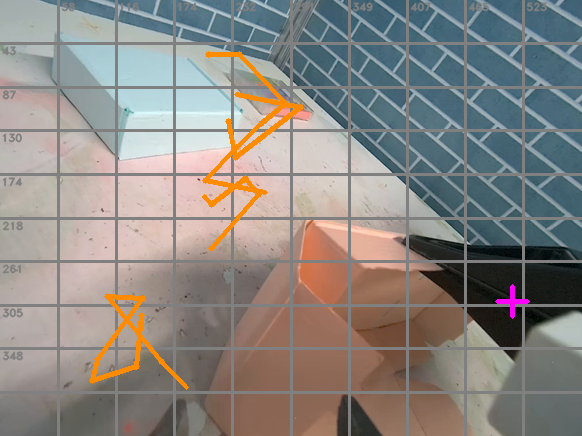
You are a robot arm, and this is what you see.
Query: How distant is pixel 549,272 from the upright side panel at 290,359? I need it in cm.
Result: Approx. 11.3 cm
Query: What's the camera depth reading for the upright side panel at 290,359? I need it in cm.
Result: Approx. 13.5 cm
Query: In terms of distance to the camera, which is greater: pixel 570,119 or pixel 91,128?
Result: Pixel 570,119
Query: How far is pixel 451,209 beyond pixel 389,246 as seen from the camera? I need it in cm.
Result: Approx. 55.7 cm
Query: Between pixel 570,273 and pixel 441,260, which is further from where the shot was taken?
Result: Pixel 441,260
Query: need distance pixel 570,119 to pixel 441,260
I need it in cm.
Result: Approx. 62.0 cm
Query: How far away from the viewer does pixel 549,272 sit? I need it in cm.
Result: Approx. 14.4 cm
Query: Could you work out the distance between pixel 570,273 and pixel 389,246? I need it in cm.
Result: Approx. 7.0 cm
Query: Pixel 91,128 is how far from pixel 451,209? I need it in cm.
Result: Approx. 69.7 cm
